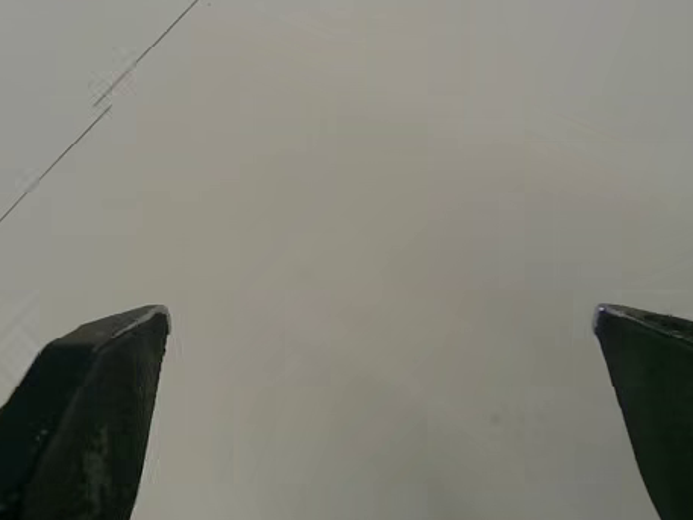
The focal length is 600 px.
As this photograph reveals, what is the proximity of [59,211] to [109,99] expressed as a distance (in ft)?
0.216

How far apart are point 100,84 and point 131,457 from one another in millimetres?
269

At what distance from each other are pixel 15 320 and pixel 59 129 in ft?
0.342

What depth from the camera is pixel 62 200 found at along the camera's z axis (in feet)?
0.873

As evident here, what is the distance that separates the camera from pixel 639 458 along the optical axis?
0.290 ft

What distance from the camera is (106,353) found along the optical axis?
73 mm

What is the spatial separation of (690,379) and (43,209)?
266 millimetres

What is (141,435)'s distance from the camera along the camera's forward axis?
84 millimetres

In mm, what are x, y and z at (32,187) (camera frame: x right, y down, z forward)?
(-147, -34, 276)

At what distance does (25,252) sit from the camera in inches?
10.10

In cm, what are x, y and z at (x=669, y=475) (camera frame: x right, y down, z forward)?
(4.3, 2.9, 8.0)

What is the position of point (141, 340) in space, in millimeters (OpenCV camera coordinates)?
(-30, 12, 87)

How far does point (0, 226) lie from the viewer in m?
0.269

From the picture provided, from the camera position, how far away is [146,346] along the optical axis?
8.9 cm

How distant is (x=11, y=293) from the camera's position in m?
0.247

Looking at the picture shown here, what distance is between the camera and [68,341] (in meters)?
0.073

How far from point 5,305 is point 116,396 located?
20.5 centimetres
